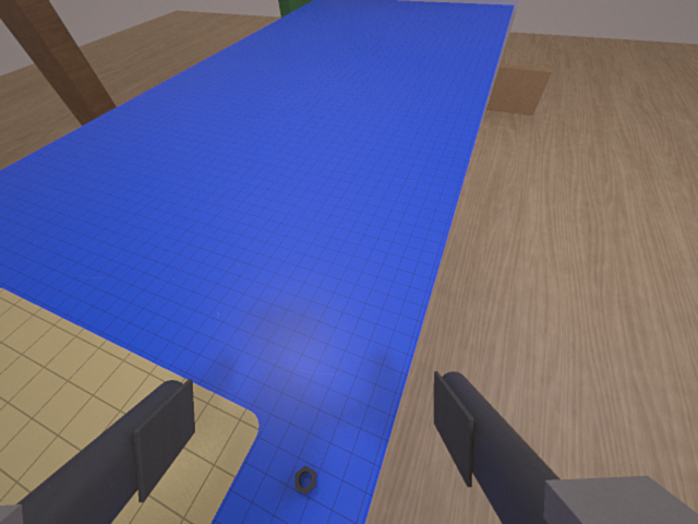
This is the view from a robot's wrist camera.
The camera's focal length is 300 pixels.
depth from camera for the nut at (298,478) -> about 18.7 cm
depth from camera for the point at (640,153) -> about 179.4 cm
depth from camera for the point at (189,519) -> about 18.2 cm
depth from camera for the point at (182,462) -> about 20.0 cm
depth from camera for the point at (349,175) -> about 39.1 cm
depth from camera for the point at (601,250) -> about 135.2 cm
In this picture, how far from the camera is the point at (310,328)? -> about 25.8 cm
